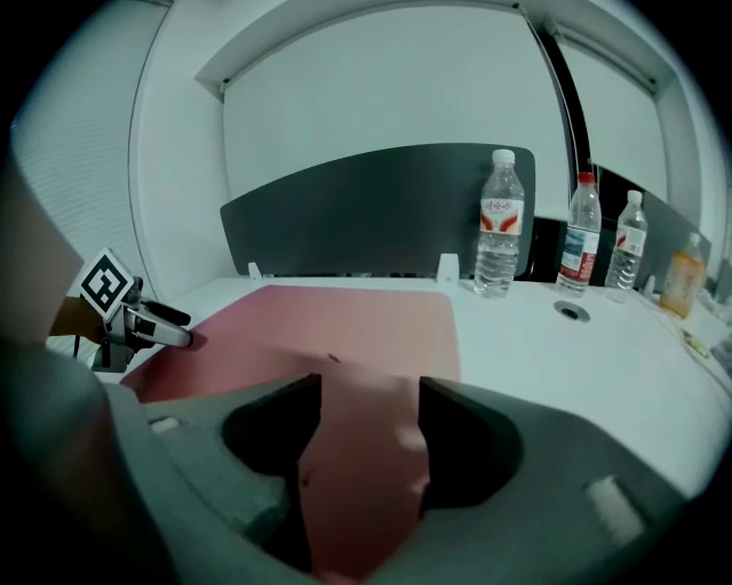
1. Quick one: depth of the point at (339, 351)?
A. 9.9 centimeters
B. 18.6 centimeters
B
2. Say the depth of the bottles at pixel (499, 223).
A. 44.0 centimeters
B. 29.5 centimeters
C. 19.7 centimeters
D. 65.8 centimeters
C
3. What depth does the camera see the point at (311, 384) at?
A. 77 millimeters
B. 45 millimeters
A
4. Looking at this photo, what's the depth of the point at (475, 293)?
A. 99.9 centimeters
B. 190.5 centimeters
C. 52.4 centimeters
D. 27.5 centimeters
D
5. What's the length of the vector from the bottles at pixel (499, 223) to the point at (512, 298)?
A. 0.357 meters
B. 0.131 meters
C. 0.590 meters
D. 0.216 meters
B
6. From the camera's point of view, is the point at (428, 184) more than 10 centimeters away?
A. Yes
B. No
A
